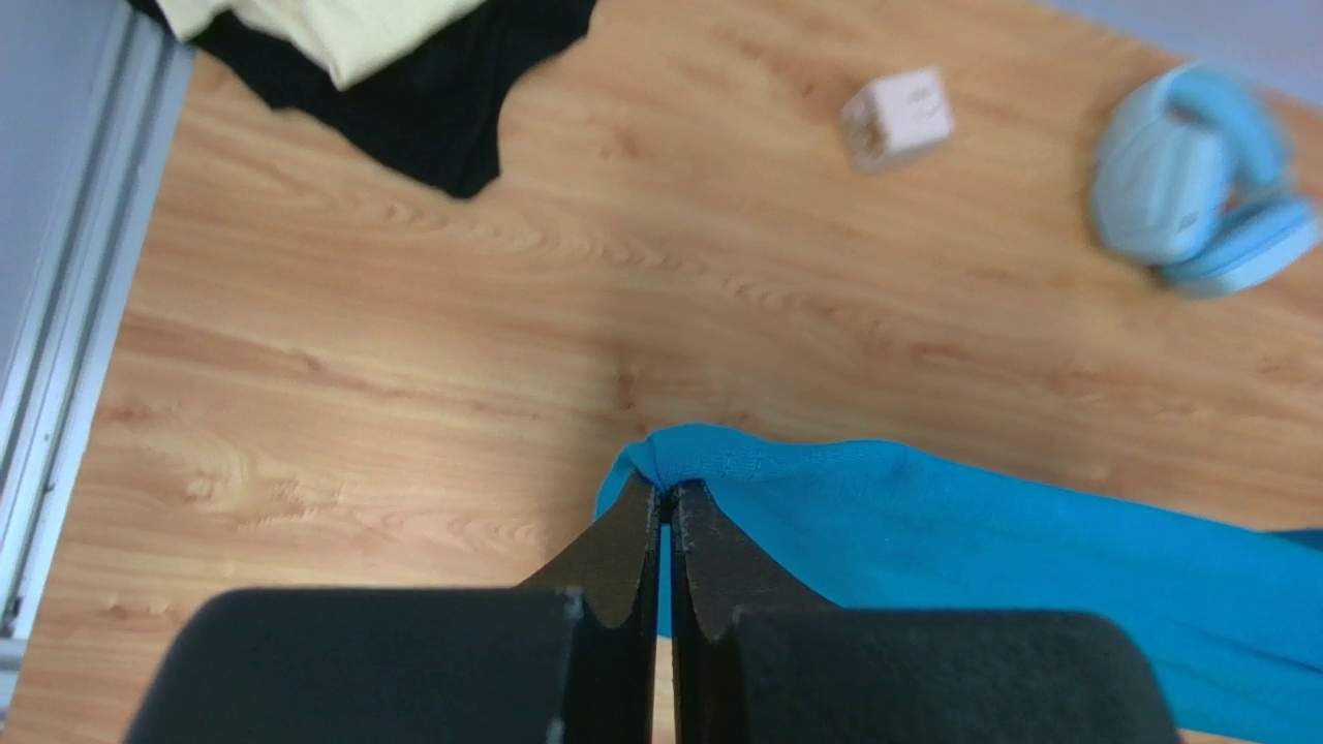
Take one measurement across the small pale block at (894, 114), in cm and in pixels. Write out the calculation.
Physical span ~ 6.4 cm
Edge pixels: (882, 78), (909, 160)
Apparent span = sqrt((909 - 882)**2 + (160 - 78)**2) = 86 px
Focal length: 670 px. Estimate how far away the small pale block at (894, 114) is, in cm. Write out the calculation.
Distance from the camera = focal length * physical span / apparent span = 670 * 6.4 / 86 = 49.9 cm
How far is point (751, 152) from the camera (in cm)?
52.6
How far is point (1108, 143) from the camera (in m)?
0.582
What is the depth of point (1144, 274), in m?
0.609
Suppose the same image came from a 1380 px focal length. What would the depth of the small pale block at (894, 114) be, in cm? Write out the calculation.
Distance from the camera = focal length * physical span / apparent span = 1380 * 6.4 / 86 = 102.7 cm
